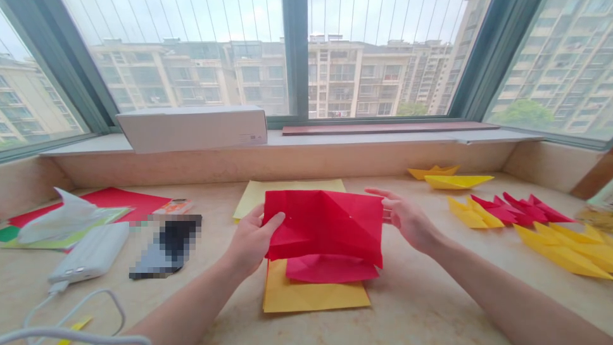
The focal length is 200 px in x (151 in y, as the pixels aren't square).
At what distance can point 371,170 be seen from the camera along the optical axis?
70.2cm

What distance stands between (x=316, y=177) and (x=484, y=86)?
843 millimetres

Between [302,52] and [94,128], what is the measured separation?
0.848 meters

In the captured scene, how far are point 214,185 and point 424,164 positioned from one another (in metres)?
0.740

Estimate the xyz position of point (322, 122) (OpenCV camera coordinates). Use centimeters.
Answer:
(6.6, -28.0, 83.5)

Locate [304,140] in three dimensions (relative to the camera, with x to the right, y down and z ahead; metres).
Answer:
(-0.006, -0.141, 0.658)

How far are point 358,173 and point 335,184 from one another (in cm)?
14.9

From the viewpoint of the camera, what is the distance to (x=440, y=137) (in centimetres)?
67.5

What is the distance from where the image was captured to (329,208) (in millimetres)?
356

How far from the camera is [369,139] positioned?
0.674 metres

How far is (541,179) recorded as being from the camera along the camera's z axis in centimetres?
64.9

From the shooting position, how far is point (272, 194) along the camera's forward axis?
340mm

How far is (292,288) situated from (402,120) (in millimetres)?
883

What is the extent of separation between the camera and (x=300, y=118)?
0.808 m

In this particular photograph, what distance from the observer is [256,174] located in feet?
2.212

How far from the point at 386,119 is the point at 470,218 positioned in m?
0.607

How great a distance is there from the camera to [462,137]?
0.668m

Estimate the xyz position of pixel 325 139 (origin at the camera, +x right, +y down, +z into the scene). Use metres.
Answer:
(0.063, -0.145, 0.667)
